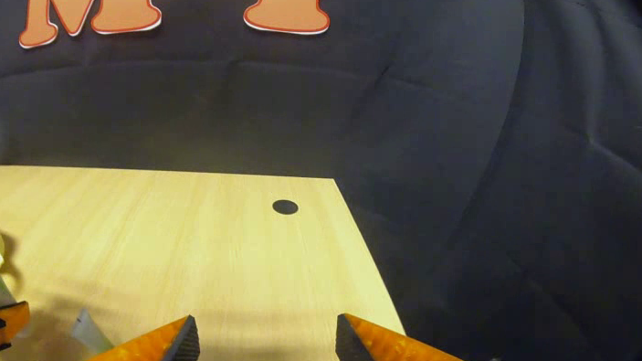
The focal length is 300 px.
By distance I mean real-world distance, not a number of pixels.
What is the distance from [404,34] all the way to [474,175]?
15.68 inches

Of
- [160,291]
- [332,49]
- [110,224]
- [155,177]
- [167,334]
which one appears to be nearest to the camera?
[167,334]

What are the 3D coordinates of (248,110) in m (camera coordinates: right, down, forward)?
(-0.146, -0.169, 0.588)

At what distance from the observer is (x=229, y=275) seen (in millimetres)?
404

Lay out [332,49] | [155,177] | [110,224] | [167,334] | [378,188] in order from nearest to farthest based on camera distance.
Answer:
[167,334], [110,224], [332,49], [155,177], [378,188]

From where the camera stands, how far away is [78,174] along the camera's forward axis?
1.803 ft

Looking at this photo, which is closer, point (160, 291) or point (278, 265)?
point (160, 291)

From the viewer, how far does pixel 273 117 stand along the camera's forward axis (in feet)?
2.011

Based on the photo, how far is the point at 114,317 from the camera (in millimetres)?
274

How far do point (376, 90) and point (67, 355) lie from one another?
2.488 ft

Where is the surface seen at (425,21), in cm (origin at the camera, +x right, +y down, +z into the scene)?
(24.7, -38.7, 52.4)

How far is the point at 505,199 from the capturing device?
0.579m

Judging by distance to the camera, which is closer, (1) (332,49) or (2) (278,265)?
(2) (278,265)

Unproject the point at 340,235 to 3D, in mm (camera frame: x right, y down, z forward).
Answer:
(39, 118, 554)

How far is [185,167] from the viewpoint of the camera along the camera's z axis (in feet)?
2.129

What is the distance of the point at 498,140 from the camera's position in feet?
1.920

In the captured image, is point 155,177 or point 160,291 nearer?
point 160,291

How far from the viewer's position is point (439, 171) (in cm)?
69.0

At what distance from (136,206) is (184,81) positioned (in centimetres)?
30.4

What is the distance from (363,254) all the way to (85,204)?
57.1 cm

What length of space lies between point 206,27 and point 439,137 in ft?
1.860

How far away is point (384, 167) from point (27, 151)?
0.973m

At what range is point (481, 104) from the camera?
57.2 centimetres
